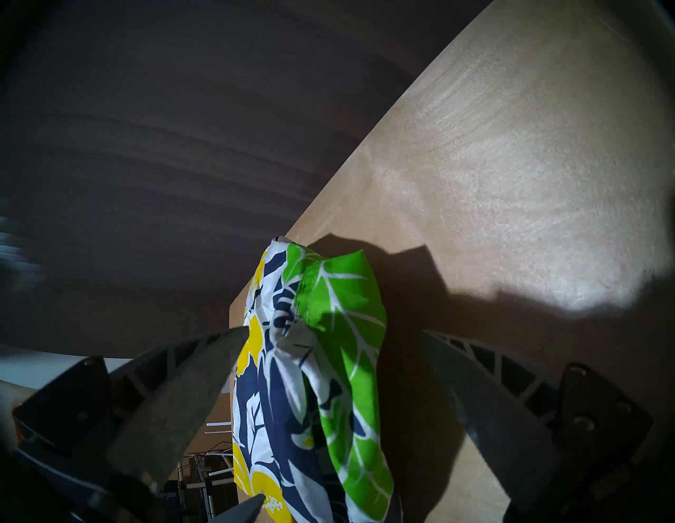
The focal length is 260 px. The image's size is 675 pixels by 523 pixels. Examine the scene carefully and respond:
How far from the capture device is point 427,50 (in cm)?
59.9

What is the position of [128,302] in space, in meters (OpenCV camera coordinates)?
(-1.597, 0.329, 1.801)

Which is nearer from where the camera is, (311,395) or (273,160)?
(311,395)

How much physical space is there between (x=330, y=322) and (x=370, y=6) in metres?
0.721

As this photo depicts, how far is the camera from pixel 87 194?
35.46 inches

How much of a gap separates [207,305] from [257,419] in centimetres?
215.1

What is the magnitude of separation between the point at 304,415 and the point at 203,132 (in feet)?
2.970

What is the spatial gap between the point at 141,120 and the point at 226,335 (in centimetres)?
93.3

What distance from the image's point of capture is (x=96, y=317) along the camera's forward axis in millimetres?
1658

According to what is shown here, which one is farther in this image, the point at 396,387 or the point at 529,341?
the point at 396,387

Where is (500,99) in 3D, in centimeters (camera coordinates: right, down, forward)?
(9.4, -9.0, 12.6)

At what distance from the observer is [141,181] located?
0.905m

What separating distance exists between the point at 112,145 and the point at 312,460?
107.3 cm

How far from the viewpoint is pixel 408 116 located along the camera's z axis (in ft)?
0.621

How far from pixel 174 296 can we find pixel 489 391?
7.724 ft

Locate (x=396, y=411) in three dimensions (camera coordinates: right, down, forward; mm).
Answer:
(44, 107, 172)

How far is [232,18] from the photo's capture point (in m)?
0.489

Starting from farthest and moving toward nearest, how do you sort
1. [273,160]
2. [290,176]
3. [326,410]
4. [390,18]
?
1. [290,176]
2. [273,160]
3. [390,18]
4. [326,410]

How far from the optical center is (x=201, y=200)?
3.483 ft

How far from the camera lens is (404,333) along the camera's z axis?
17.5 centimetres

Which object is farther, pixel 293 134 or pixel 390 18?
pixel 293 134

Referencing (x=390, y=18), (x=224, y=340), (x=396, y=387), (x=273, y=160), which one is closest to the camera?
(x=224, y=340)

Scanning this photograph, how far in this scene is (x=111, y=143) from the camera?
0.726 m
